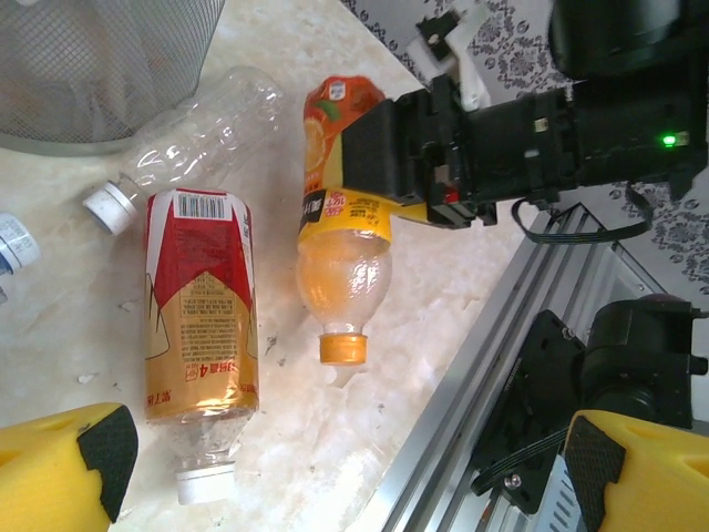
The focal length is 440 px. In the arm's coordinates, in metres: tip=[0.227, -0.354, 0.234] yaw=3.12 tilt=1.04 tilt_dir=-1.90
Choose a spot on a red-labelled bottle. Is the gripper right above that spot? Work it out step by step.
Red-labelled bottle: pixel (199, 320)
Going straight down, the gripper lands at: (198, 476)
Gap right in the picture ~ -0.017 m
Gap up in the picture ~ 0.077 m
Picture right, in the arm's axes = (cos(yaw), sin(yaw)) = (cos(3.12), sin(3.12)) = (-1.000, 0.022)
Picture up, in the arm's axes = (-sin(yaw), cos(yaw)) = (-0.022, -1.000)
Move = gap right * picture right + gap up * picture up = -0.017 * (-1.000, 0.022) + 0.077 * (-0.022, -1.000) = (0.015, -0.077) m
Target = tip + move = (0.227, -0.354) + (0.015, -0.077) = (0.242, -0.431) m
Length of the move = sqrt(0.015**2 + (-0.077)**2) = 0.078 m
Lined up (within 0.02 m)? 0.078 >= 0.02, so no
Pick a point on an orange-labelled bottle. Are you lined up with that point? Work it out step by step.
Orange-labelled bottle: pixel (343, 266)
Going straight down, the gripper lands at: (198, 476)
Gap right in the picture ~ 0.057 m
Gap up in the picture ~ 0.117 m
Picture right, in the arm's axes = (cos(yaw), sin(yaw)) = (cos(3.12), sin(3.12)) = (-1.000, 0.022)
Picture up, in the arm's axes = (-sin(yaw), cos(yaw)) = (-0.022, -1.000)
Move = gap right * picture right + gap up * picture up = 0.057 * (-1.000, 0.022) + 0.117 * (-0.022, -1.000) = (-0.060, -0.116) m
Target = tip + move = (0.227, -0.354) + (-0.060, -0.116) = (0.167, -0.470) m
Length of the move = sqrt((-0.060)**2 + (-0.116)**2) = 0.131 m
Lined up (within 0.02 m)? 0.131 >= 0.02, so no
